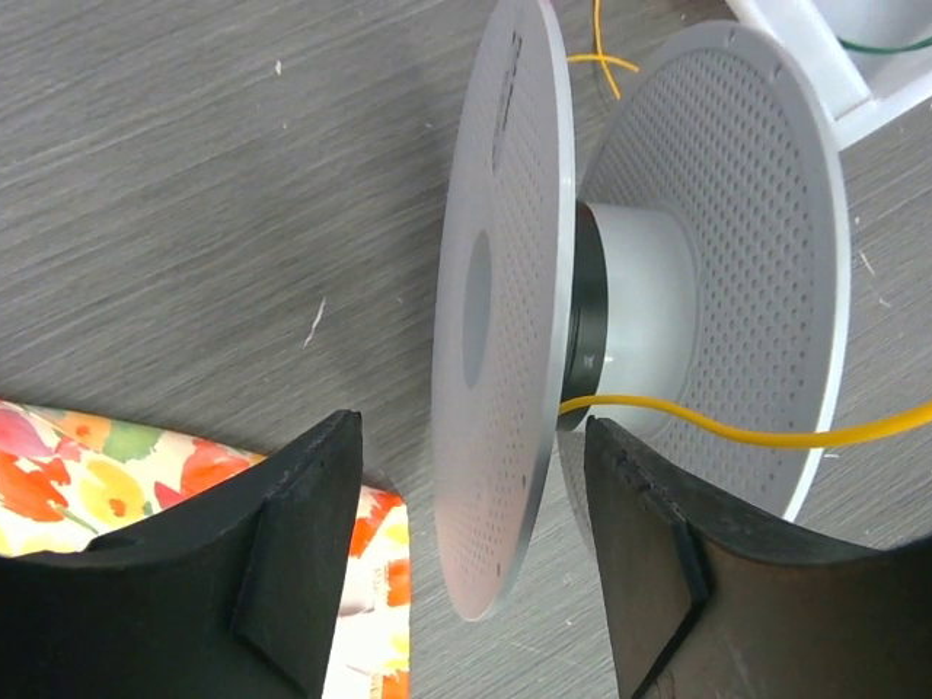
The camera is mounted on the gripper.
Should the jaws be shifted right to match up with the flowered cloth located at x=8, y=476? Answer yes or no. No.
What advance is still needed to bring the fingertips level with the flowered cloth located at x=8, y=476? Counting only the direction the gripper points, the flowered cloth located at x=8, y=476 is ahead of the jaw tips by 48 millimeters.
